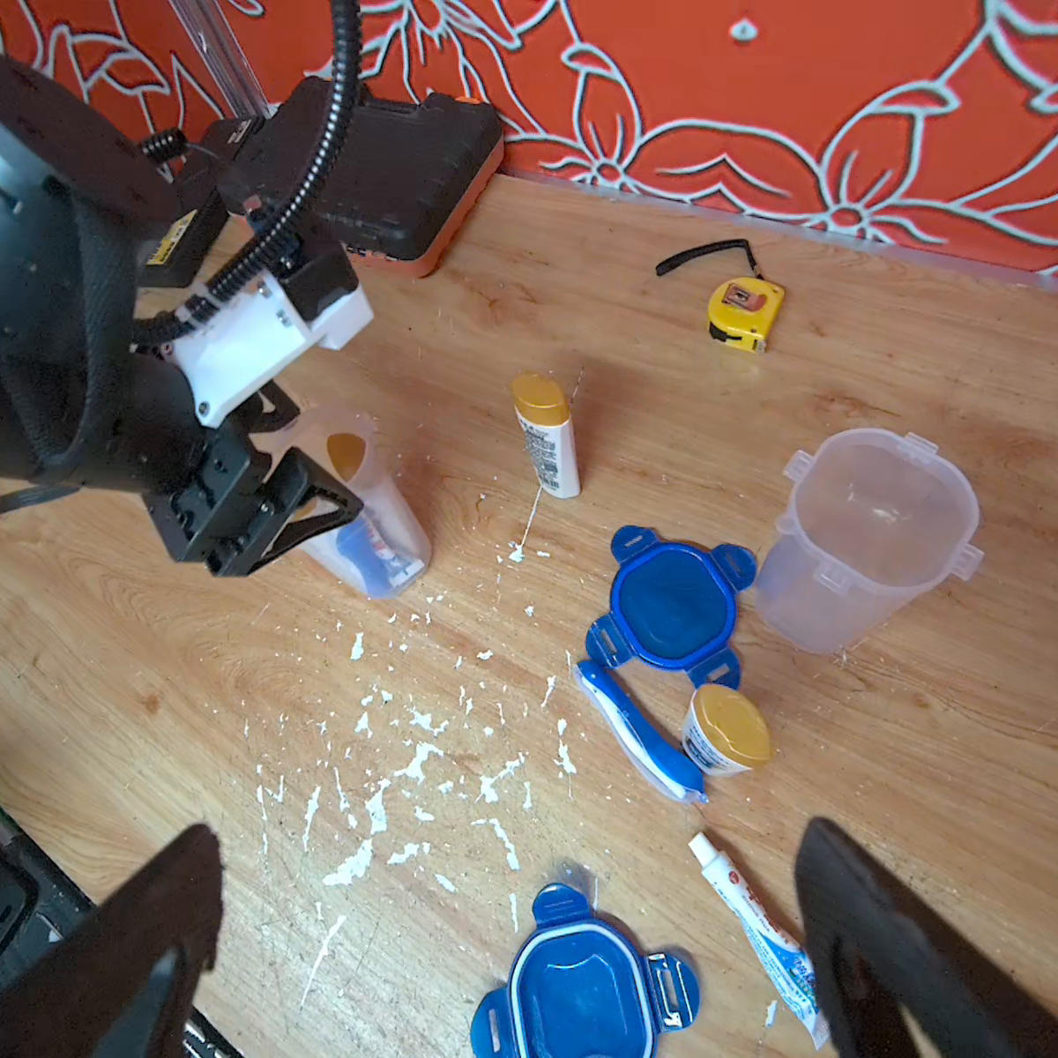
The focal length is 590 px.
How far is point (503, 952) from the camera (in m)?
0.358
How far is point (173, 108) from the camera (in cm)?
73.0
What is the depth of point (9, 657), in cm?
51.7
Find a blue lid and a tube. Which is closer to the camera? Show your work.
Blue lid: pixel (666, 622), depth ~ 41.5 cm
Tube: pixel (785, 960), depth ~ 31.9 cm
Compare the depths: 31.9 < 41.5
Closer: tube
